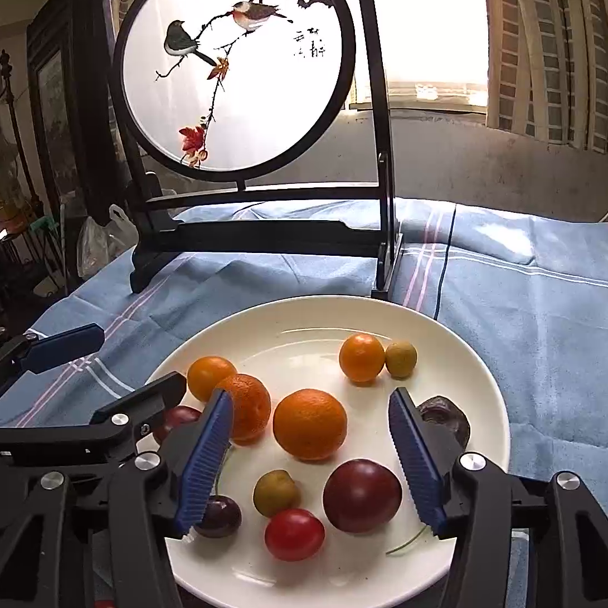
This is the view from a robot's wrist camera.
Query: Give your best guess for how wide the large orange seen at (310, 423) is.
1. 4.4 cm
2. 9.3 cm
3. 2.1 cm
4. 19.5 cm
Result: 1.
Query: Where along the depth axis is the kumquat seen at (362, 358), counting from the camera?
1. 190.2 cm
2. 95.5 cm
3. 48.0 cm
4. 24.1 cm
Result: 4.
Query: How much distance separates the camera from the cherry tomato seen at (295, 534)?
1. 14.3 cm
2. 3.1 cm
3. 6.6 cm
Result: 1.
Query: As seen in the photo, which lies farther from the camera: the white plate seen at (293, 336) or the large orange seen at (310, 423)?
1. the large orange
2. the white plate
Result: 2.
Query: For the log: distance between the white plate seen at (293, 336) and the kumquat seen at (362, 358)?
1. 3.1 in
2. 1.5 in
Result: 1.
